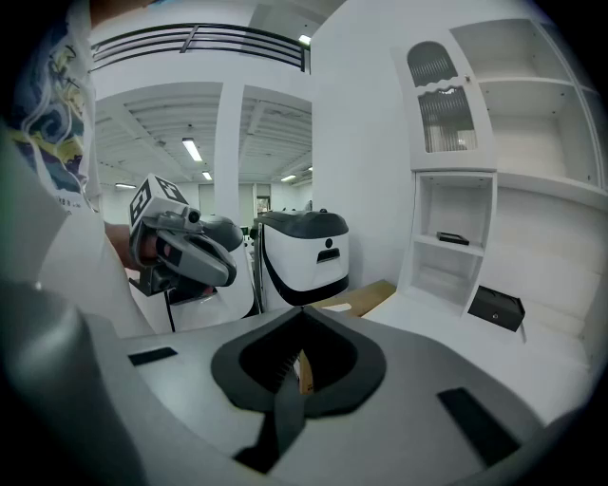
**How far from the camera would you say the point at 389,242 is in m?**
0.798 metres

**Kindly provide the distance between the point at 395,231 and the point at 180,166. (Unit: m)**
4.804 metres

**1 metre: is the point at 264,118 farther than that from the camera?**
yep

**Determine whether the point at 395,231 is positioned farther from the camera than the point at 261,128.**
nope

